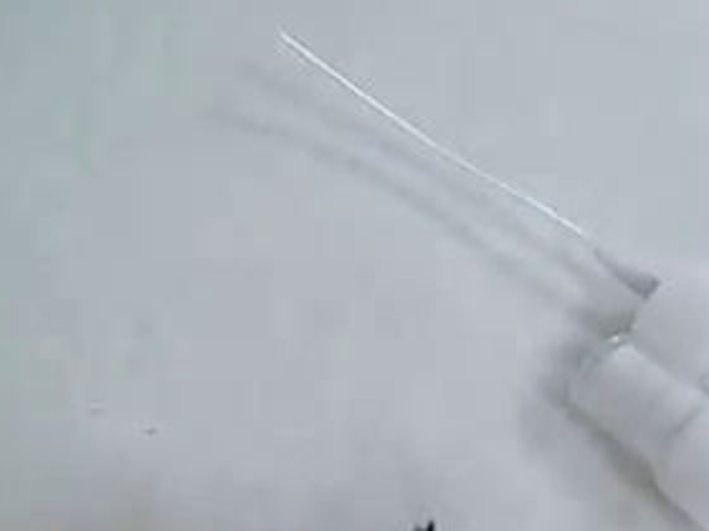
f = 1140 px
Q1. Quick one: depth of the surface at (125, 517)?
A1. 21.7 cm from the camera.

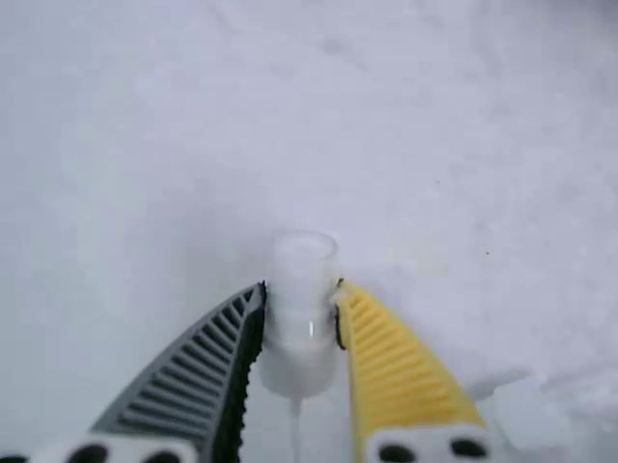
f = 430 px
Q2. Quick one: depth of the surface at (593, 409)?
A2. 15.4 cm from the camera.

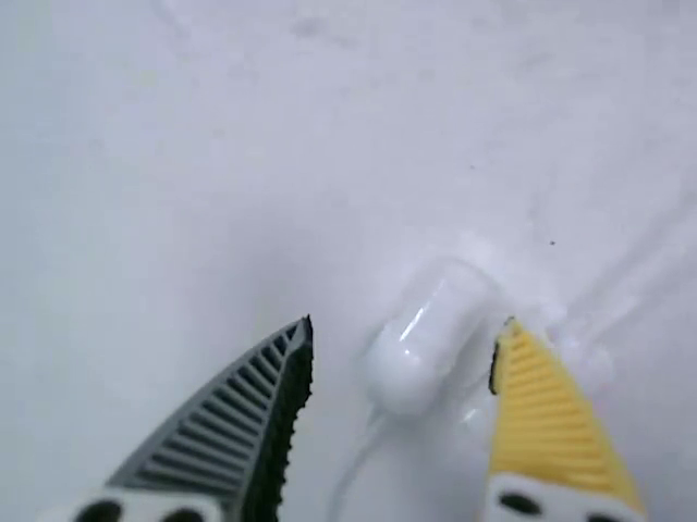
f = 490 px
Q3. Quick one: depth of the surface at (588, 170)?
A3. 12.0 cm from the camera.

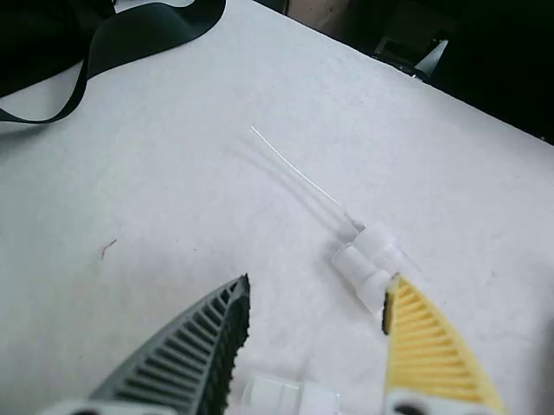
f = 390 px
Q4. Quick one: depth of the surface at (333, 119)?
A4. 34.1 cm from the camera.

